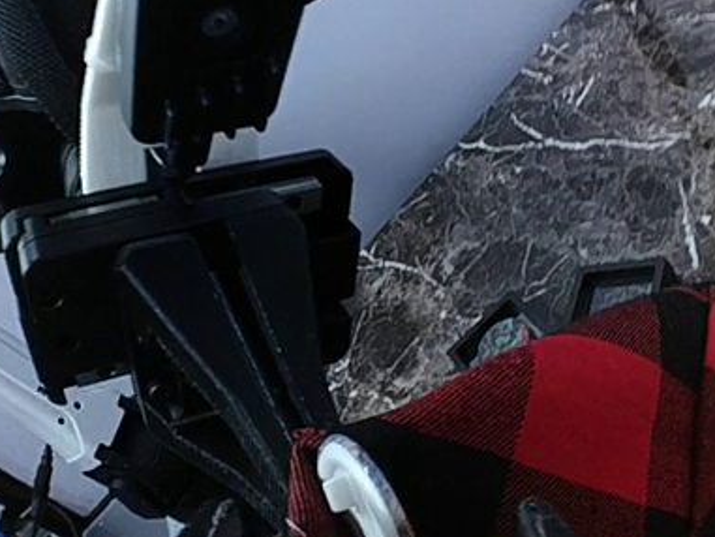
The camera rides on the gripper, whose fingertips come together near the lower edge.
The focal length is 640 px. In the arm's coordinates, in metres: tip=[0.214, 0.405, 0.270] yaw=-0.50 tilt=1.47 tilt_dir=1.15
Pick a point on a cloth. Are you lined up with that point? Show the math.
Cloth: pixel (622, 419)
Going straight down, the gripper lands at: (378, 531)
Offset right in the picture ~ 0.034 m
Offset up in the picture ~ 0.029 m
Picture right, in the arm's axes = (cos(yaw), sin(yaw)) = (cos(-0.50), sin(-0.50)) = (0.878, -0.479)
Picture up, in the arm's axes = (-sin(yaw), cos(yaw)) = (0.479, 0.878)
Move = offset right * picture right + offset up * picture up = 0.034 * (0.878, -0.479) + 0.029 * (0.479, 0.878) = (0.044, 0.009) m
New position = tip + move = (0.214, 0.405) + (0.044, 0.009) = (0.258, 0.414) m
Distance to move = sqrt(0.044**2 + 0.009**2) = 0.045 m
Lined up (within 0.02 m)? 0.045 >= 0.02, so no
